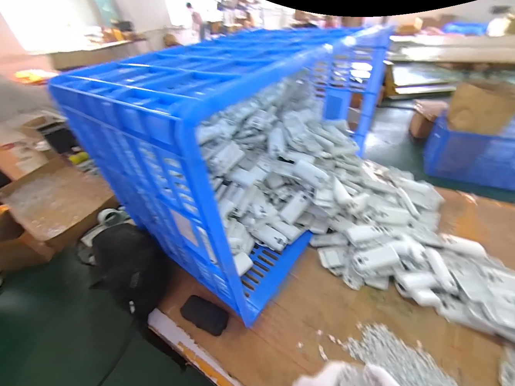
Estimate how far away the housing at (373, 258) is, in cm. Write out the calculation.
Edge pixels: (354, 265), (397, 253)
Physical size ≈ 10.5 cm
Size in the image = √((397 − 354)² + (265 − 253)²) = 45 px
Focal length ≈ 230 px
Distance from the camera = focal length × physical size / size in the image = 230 × 10.5 / 45 = 53.7 cm
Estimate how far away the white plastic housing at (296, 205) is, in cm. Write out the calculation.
Edge pixels: (306, 195), (283, 221)
Physical size ≈ 9.5 cm
Size in the image = √((306 − 283)² + (221 − 195)²) = 35 px
Distance from the camera = focal length × physical size / size in the image = 230 × 9.5 / 35 = 62.4 cm
